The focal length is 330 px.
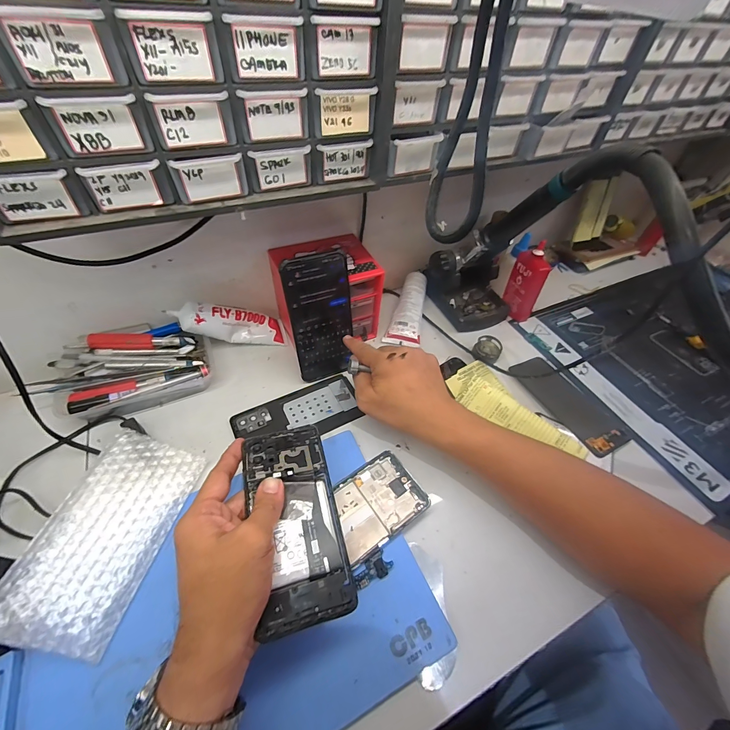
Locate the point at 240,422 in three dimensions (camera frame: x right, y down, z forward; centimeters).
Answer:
(-15.1, 7.0, 40.5)

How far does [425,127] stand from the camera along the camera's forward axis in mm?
303

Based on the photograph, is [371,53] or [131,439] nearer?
[371,53]

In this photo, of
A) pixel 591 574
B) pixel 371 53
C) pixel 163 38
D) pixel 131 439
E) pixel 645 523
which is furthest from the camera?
pixel 131 439

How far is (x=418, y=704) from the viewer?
0.262 m

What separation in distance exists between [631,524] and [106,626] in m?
0.431

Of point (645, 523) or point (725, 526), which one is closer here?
point (645, 523)

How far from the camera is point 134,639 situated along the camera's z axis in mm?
270

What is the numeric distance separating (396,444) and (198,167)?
329mm

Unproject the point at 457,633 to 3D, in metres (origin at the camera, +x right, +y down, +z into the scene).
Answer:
(0.081, 0.236, 0.294)

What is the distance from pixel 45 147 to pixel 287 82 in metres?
0.159

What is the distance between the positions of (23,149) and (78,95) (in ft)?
0.158

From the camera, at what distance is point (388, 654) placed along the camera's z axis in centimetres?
27.3

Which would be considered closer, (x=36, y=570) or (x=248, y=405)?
(x=36, y=570)

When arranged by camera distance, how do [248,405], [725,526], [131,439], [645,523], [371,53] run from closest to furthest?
[371,53], [645,523], [131,439], [248,405], [725,526]

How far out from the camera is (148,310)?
16.98 inches

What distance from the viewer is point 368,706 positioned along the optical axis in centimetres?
25.3

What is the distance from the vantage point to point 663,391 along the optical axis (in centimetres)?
47.6

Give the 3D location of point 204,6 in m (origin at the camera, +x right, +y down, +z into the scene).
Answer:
(-0.093, -0.208, 0.194)

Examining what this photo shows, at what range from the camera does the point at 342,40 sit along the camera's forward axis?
231 mm

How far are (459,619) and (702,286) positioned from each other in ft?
1.091

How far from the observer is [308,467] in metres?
0.300

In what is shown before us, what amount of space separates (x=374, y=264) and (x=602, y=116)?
298 mm
